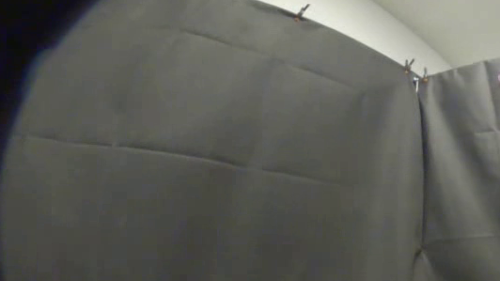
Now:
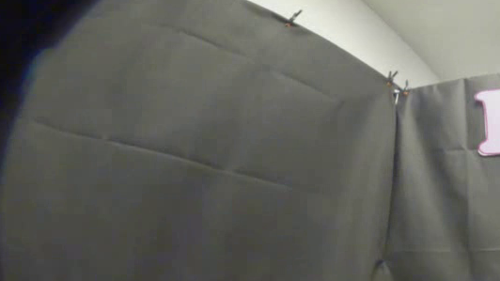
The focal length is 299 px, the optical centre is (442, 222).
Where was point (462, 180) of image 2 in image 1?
[496, 162]
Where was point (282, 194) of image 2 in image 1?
[312, 188]
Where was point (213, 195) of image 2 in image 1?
[239, 193]
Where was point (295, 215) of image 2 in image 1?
[328, 209]
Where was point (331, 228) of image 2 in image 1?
[366, 221]
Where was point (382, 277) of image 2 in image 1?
[422, 268]
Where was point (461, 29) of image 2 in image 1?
[469, 16]
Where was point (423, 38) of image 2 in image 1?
[431, 27]
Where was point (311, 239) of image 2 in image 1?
[346, 232]
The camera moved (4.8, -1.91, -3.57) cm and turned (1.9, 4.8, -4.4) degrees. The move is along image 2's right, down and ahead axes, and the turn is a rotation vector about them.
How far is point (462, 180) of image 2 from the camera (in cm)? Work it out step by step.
In image 1: (496, 162)
Lens distortion: too large to triangulate
Estimated depth ≈ 109.9 cm
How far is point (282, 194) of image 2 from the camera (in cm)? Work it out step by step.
In image 1: (312, 188)
Lens distortion: too large to triangulate
Estimated depth ≈ 78.7 cm
